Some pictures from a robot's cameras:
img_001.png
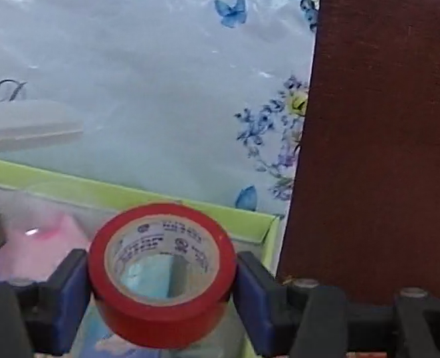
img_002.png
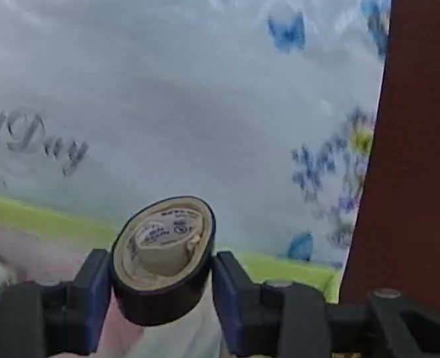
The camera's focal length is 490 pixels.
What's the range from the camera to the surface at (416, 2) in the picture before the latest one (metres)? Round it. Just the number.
0.26
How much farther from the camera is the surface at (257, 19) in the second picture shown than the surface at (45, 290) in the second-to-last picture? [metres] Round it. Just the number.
0.13
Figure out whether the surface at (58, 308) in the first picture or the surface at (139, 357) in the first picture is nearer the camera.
surface at (58, 308) in the first picture
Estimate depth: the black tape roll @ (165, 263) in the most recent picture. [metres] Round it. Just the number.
0.14
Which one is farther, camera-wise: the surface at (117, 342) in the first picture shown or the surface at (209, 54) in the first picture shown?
surface at (209, 54) in the first picture shown
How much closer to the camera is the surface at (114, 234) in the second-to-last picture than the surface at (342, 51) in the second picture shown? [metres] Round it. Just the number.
0.10
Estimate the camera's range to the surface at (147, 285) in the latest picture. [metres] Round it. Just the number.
0.13
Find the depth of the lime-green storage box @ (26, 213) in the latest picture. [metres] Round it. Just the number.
0.29
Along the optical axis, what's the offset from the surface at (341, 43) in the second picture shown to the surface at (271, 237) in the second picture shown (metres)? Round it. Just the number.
0.05
